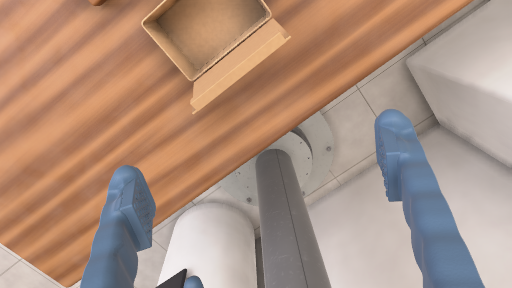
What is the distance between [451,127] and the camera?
1271mm

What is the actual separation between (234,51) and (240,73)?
79 mm

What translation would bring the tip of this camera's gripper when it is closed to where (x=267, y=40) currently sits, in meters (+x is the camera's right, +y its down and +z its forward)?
(0.009, -0.110, 0.130)

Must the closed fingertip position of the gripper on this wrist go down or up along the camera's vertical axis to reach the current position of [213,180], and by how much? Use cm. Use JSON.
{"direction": "down", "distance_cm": 5.2}

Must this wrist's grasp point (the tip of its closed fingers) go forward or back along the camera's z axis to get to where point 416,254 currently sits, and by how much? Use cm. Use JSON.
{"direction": "back", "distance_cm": 7.3}

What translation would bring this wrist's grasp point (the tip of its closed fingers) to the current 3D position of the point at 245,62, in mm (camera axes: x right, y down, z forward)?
(-12, -90, 134)

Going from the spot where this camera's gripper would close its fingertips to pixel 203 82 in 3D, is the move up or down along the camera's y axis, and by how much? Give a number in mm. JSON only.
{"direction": "up", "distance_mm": 83}

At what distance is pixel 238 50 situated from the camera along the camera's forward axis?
14.77 inches

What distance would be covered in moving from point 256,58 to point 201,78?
108 mm

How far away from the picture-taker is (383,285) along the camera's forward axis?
99.3cm

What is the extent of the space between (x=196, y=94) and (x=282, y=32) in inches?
4.63

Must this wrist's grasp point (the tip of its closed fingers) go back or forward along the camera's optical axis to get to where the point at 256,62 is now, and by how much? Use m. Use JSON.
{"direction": "forward", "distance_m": 0.136}

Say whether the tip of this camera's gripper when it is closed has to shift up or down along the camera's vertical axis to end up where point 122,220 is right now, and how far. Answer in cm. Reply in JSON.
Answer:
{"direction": "down", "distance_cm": 2.3}

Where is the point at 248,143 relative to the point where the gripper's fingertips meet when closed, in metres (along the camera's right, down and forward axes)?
(-0.014, -0.011, 0.341)

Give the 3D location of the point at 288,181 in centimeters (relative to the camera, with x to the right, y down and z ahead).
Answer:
(10.5, 12.1, 103.3)

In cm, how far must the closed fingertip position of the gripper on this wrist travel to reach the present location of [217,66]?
23.8

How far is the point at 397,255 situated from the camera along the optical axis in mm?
1039

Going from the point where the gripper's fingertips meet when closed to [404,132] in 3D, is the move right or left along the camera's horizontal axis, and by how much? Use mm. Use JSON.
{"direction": "right", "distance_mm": 67}

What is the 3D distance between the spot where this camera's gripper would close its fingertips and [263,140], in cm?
34.1

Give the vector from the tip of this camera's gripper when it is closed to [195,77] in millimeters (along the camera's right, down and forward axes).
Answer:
(-78, -95, 227)
